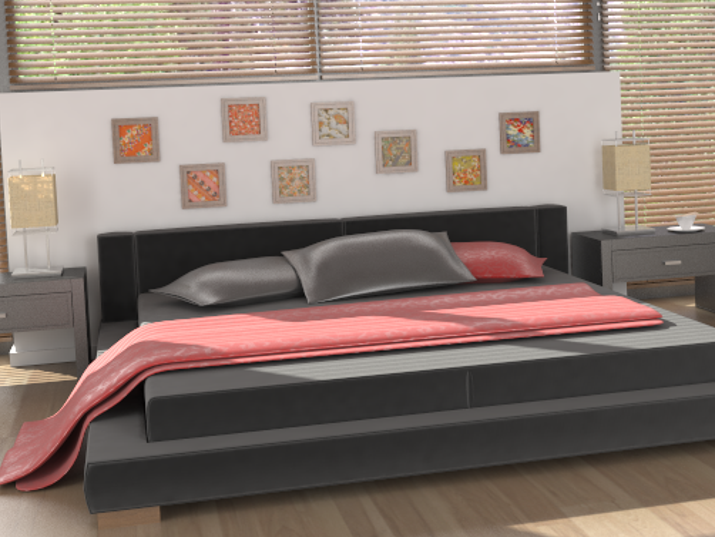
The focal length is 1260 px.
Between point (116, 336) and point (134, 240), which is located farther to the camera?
point (134, 240)

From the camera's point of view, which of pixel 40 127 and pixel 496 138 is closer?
pixel 40 127

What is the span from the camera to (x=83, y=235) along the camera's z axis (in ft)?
18.9

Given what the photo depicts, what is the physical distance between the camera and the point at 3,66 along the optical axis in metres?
5.90

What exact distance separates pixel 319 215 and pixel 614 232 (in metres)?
1.39

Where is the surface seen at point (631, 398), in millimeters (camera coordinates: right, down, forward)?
(817, 387, 3740)

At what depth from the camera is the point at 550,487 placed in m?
3.55

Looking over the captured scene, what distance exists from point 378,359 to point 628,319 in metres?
0.89

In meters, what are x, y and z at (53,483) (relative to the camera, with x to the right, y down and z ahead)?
(-0.90, 0.64, 3.92)

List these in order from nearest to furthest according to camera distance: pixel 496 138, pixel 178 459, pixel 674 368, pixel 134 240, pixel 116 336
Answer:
pixel 178 459, pixel 674 368, pixel 116 336, pixel 134 240, pixel 496 138

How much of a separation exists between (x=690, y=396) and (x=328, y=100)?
8.84ft

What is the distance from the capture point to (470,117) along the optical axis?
6.00 metres

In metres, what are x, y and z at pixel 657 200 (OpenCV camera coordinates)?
(1.57, -0.36, 6.52)

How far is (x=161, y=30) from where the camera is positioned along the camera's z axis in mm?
5973

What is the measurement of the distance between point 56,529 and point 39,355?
7.76 feet

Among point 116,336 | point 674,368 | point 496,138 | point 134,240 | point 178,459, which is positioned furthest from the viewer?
point 496,138

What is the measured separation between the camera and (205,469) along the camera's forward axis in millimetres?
3471

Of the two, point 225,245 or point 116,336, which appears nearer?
point 116,336

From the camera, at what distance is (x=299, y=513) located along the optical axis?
349 cm

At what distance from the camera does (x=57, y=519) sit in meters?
3.58

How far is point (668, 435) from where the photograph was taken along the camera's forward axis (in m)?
3.71

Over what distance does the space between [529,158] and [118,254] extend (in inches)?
77.9

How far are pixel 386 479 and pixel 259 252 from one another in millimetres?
2154
